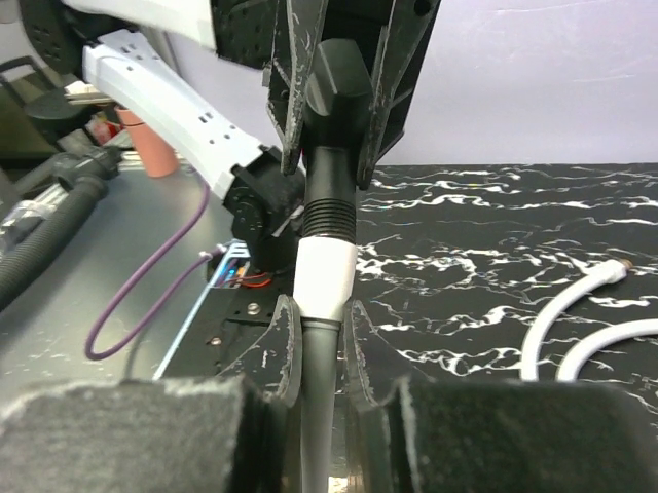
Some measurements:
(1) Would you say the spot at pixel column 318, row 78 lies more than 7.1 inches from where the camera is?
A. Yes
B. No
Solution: B.
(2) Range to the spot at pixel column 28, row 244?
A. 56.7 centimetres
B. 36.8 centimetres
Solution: A.
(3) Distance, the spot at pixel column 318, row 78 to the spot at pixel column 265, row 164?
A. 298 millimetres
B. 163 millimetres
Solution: A.
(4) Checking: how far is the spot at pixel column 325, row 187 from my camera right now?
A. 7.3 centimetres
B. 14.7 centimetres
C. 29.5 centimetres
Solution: B.
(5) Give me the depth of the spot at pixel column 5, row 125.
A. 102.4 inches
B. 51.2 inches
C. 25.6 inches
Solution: A.
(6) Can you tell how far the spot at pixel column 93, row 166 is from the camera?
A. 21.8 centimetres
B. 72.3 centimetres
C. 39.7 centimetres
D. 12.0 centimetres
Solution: B.
